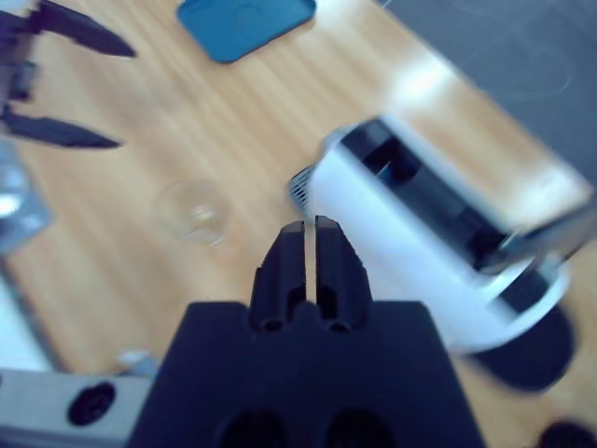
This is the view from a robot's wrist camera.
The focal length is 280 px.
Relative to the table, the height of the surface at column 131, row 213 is 0.0 cm.
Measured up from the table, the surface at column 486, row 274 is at 22.7 cm.
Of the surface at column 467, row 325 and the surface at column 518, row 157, the surface at column 518, row 157 is lower.
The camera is 41.1 cm above the table.
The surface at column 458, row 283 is 21.6 cm above the table.
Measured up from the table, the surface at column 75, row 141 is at 21.5 cm.
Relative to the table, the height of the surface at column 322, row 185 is 19.4 cm.
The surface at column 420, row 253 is 21.2 cm above the table.
